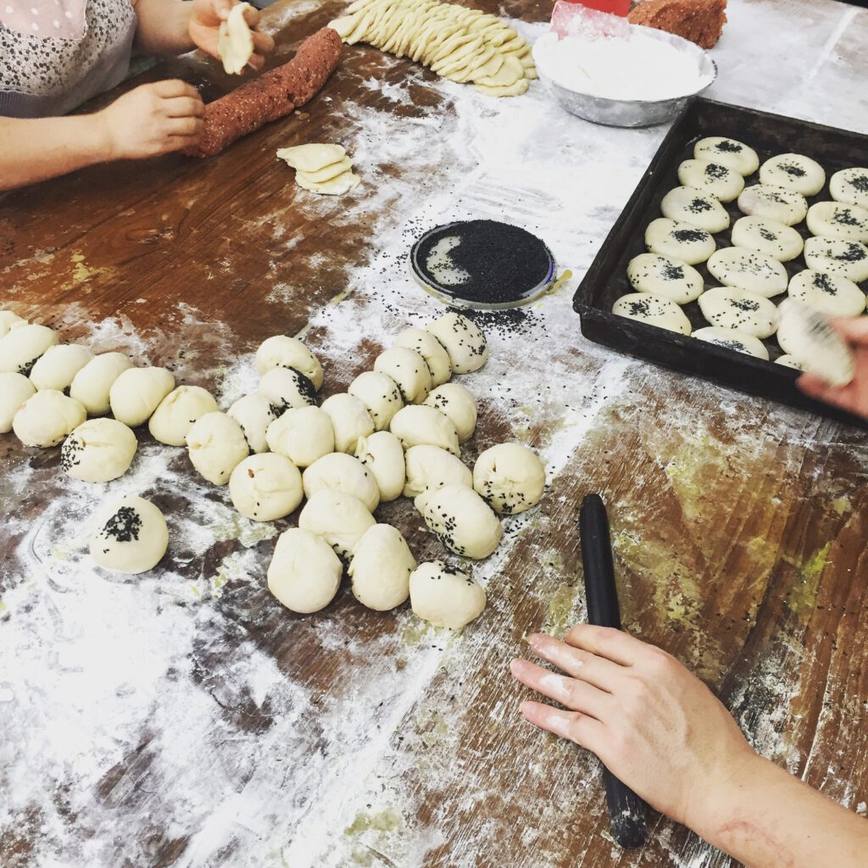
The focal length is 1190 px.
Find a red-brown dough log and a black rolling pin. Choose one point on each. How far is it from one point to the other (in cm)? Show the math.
Red-brown dough log: at (269, 95), depth ≈ 137.7 cm
Black rolling pin: at (608, 616), depth ≈ 92.2 cm
Gap across the image ≈ 62.7 cm
Depth gap = 137.7 − 92.2 = 45.5 cm
Straight-line distance = √(gap across the image² + depth gap²) = √(62.7² + 45.5²) = 77.5 cm
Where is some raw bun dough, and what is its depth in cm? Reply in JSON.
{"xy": [303, 571], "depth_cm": 94.3}
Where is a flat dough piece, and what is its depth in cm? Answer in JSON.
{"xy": [664, 278], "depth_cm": 119.2}
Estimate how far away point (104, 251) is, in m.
1.21
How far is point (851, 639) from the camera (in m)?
0.94
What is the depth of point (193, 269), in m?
1.20
